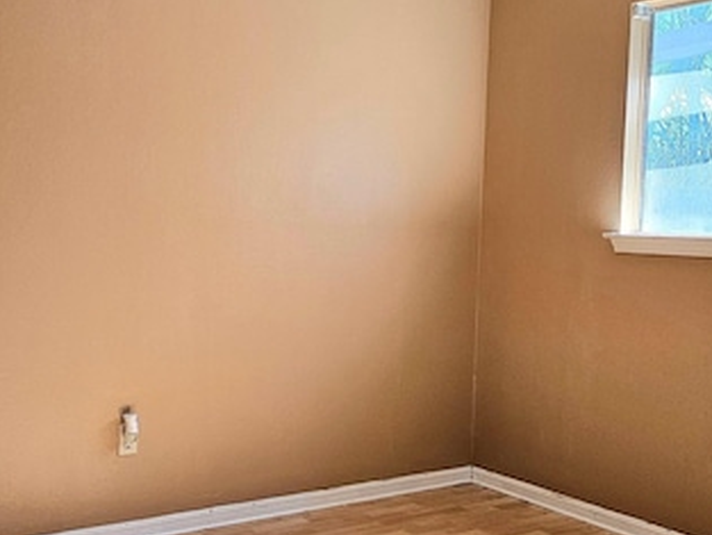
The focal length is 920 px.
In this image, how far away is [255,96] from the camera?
3.41 m

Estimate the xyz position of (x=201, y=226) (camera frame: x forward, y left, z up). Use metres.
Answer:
(3.30, 0.56, 0.15)

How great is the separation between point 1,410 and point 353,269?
57.7 inches

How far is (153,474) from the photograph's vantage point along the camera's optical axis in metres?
3.23

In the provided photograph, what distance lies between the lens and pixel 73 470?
3055 millimetres

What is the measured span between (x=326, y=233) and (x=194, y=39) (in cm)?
90

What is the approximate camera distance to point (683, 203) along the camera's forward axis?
11.2ft

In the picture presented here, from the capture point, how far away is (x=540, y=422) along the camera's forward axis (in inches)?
152

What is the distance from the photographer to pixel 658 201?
11.5ft

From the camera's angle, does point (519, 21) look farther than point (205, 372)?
Yes

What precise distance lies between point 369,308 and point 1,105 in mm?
1639

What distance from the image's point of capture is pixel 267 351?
3.49 meters

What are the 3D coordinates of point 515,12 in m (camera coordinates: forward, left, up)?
(3.98, -0.67, 1.08)

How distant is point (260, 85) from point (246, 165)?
302 mm

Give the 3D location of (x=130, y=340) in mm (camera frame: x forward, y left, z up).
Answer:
(3157, 780, -252)

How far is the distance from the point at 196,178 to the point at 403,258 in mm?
1014

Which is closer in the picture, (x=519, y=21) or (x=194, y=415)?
(x=194, y=415)

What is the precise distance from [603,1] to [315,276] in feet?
5.04

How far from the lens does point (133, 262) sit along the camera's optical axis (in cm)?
314

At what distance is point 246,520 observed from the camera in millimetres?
3438
